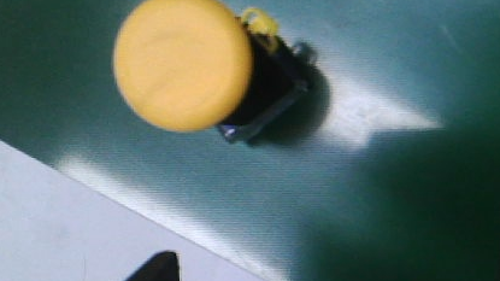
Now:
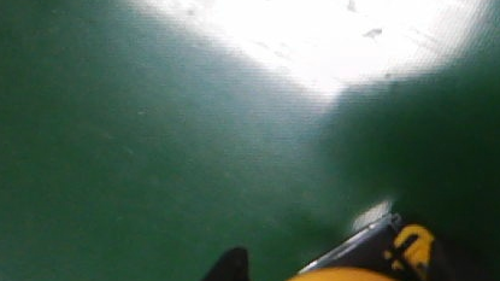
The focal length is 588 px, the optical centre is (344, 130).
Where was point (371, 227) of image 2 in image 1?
moved
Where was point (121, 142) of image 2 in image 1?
hidden
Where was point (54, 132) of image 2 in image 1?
hidden
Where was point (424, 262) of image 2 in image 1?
on the gripper
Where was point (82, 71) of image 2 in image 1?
hidden
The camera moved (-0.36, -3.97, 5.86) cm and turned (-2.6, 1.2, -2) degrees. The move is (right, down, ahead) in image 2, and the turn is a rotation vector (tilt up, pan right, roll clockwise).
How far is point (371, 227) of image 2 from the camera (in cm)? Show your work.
In image 1: it moved, so can't triangulate
Depth ≈ 15.3 cm
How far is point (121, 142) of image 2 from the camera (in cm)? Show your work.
In image 1: hidden, so can't triangulate
Depth ≈ 17.6 cm
